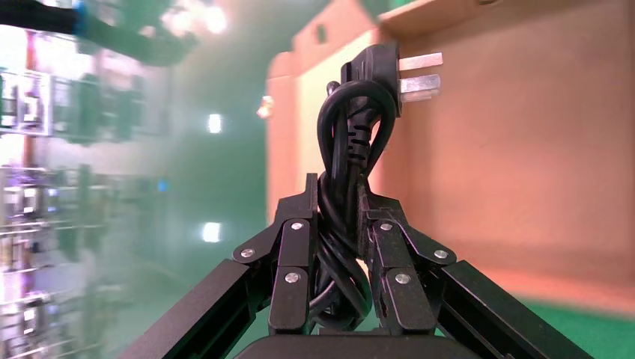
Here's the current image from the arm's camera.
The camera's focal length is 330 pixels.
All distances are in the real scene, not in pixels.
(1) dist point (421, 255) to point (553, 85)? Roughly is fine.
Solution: I'd say 0.25 m.
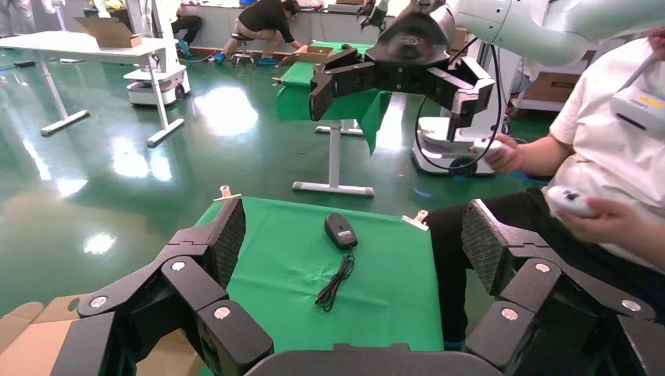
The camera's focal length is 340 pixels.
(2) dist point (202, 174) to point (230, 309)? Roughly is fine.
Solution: I'd say 2.14 m.
